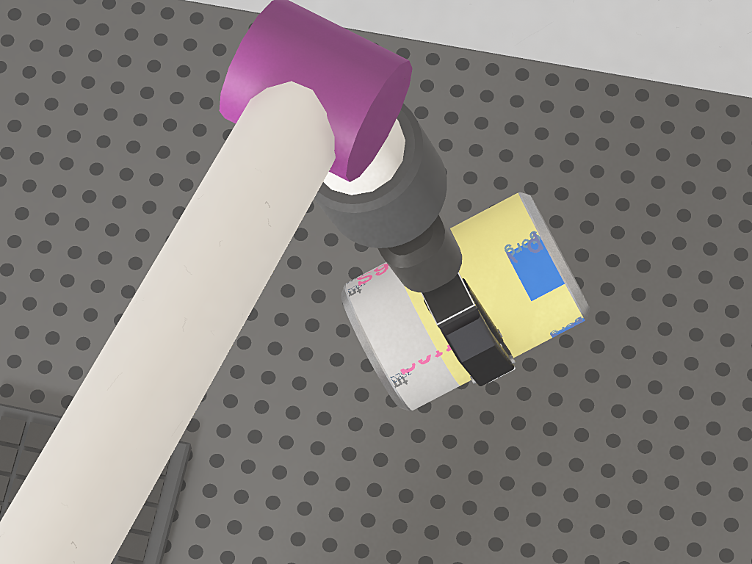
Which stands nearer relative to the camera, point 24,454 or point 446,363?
point 446,363

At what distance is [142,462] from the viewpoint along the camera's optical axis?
3.232 ft

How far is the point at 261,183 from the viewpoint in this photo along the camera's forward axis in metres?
1.055

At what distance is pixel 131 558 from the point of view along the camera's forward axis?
1666 millimetres

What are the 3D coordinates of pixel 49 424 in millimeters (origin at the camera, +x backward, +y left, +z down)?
(-1703, 206, 90)

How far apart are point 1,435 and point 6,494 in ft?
0.127

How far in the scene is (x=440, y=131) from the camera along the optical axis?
5.885 feet

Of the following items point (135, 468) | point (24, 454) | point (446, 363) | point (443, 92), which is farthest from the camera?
point (443, 92)

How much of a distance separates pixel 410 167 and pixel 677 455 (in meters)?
0.588

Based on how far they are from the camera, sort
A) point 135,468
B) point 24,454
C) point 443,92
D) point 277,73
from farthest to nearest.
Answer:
point 443,92 > point 24,454 > point 277,73 > point 135,468

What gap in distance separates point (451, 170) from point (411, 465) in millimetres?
207

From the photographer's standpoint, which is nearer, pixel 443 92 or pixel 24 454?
pixel 24 454

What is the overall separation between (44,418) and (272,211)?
68.3cm

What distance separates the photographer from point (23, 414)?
170.6 centimetres

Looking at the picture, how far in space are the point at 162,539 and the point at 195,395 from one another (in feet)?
2.217

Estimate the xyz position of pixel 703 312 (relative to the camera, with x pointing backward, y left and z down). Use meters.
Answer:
(-1.743, -0.212, 0.020)

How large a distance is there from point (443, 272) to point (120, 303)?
1.791 ft

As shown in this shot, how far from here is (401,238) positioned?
1208mm

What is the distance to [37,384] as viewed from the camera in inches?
68.05

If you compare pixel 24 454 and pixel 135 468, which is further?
pixel 24 454

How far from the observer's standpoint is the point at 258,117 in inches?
42.44

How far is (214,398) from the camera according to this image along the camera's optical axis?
5.655ft

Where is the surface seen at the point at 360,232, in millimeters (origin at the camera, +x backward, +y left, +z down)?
(-1198, 7, -22)
